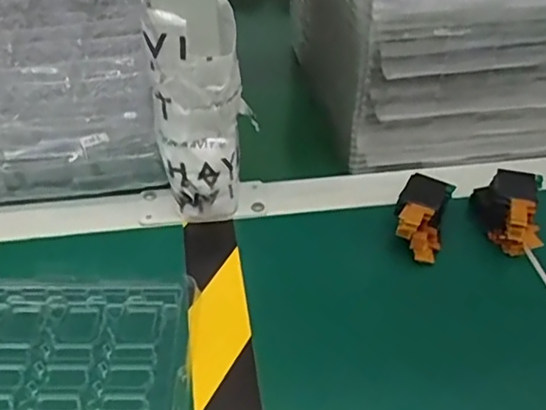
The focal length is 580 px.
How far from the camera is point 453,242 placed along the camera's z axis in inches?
17.41

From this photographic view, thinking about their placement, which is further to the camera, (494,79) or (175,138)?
(494,79)

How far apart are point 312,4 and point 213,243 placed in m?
0.253

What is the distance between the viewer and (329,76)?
53.0 cm

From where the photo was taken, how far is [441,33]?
1.413 ft

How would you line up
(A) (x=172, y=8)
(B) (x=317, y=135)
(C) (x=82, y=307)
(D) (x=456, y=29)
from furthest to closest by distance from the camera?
(B) (x=317, y=135) → (D) (x=456, y=29) → (C) (x=82, y=307) → (A) (x=172, y=8)

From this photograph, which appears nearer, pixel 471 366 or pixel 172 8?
pixel 172 8

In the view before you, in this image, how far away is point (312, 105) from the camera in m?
0.601

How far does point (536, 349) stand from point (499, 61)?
0.751ft

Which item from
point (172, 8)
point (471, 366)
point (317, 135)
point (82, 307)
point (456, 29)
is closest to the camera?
point (172, 8)

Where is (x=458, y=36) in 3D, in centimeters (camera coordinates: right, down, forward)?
(13.8, -12.5, 43.2)

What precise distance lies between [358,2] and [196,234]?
0.690 ft

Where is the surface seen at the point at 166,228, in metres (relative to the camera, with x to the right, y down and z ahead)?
(-0.081, 0.018, 0.442)

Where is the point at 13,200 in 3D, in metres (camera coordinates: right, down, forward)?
(-0.201, -0.004, 0.450)

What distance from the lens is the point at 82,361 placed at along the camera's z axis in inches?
13.87

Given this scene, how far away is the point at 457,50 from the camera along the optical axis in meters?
0.439

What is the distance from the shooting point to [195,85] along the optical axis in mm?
372

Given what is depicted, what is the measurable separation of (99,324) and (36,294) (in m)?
0.051

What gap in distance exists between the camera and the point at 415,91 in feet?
1.509

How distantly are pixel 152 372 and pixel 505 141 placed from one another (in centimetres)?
34.6

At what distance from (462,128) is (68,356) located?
0.350 metres

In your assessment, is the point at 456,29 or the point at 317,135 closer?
the point at 456,29

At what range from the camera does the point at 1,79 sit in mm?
468
